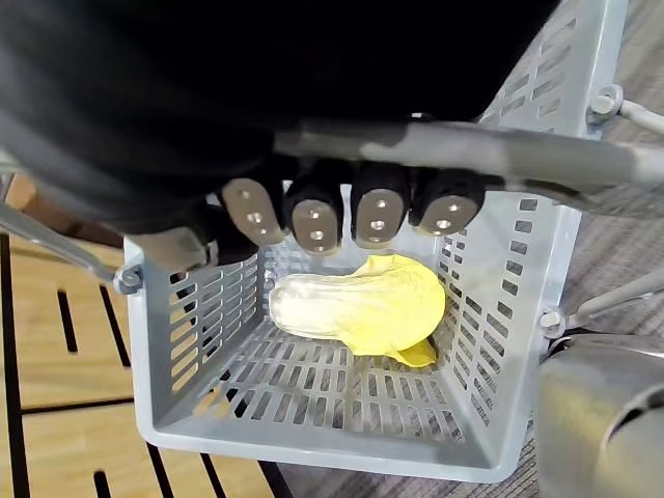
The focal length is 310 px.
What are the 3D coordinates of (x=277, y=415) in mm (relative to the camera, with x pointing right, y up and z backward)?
(-38, -128, -260)

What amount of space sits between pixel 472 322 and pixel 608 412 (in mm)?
164

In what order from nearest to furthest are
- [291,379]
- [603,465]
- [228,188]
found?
1. [228,188]
2. [603,465]
3. [291,379]

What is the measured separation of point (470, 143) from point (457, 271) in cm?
26.6

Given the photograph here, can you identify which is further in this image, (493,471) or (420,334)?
(420,334)

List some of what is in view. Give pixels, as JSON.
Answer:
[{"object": "pale yellow cabbage", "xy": [358, 305]}]

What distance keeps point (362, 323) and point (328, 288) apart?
0.174 feet

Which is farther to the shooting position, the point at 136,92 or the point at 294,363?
the point at 294,363

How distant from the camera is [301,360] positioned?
32.3 centimetres

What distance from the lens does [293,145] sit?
0.07m

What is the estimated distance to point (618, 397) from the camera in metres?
0.10

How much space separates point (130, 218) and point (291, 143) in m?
0.04

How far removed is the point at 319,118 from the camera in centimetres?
6.4

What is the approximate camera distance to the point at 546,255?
0.557 ft

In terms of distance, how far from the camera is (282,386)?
292 millimetres

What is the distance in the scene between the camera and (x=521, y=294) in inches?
7.79

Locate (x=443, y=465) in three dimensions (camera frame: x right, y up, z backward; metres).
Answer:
(0.084, -0.143, -0.219)

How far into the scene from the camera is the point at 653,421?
0.308 feet
